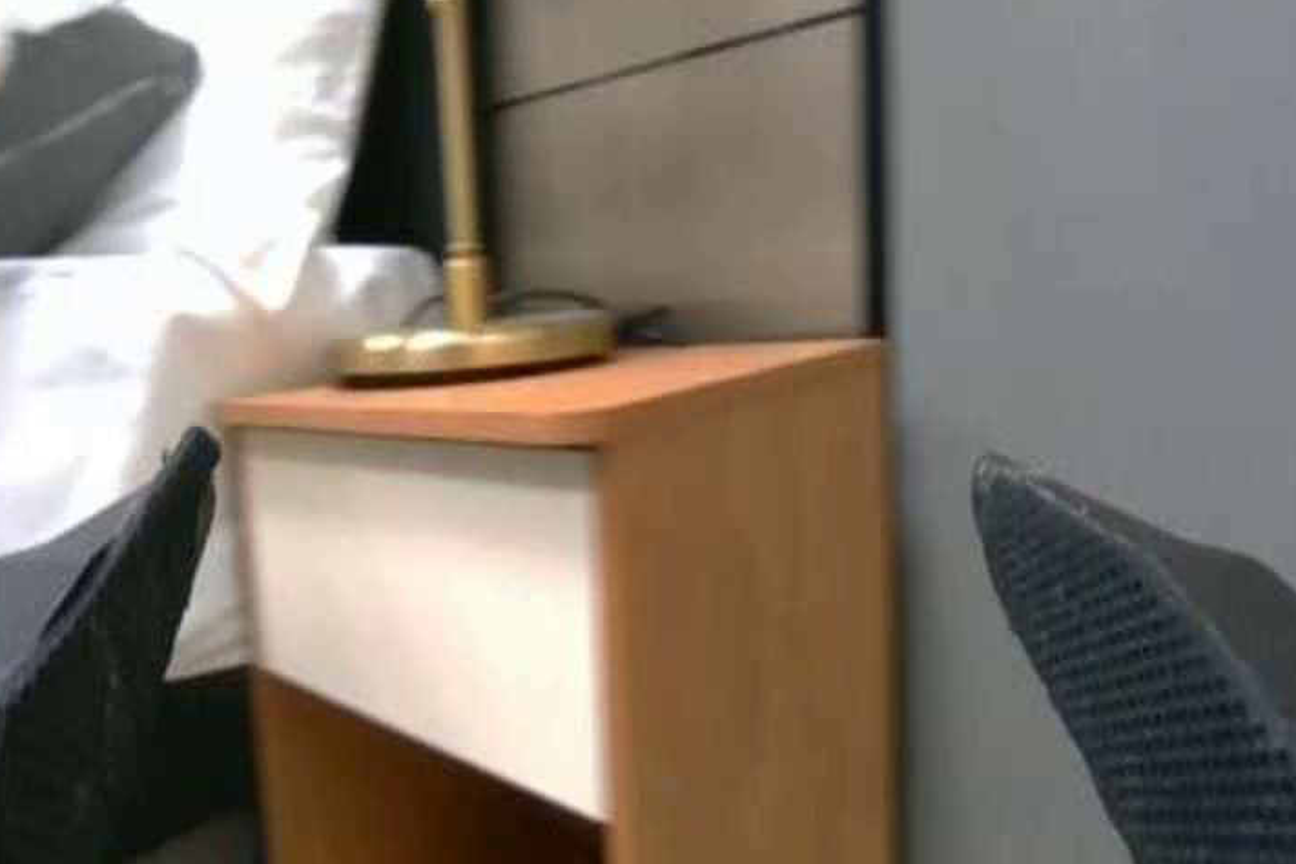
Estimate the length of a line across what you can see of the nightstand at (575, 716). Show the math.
Physical span ~ 50.0 cm
Edges: (254, 735), (894, 699)
Span in the image = sqrt((894 - 254)**2 + (735 - 699)**2) = 641 px
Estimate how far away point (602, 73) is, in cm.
79.3
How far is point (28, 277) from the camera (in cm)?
57.4
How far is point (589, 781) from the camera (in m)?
0.469
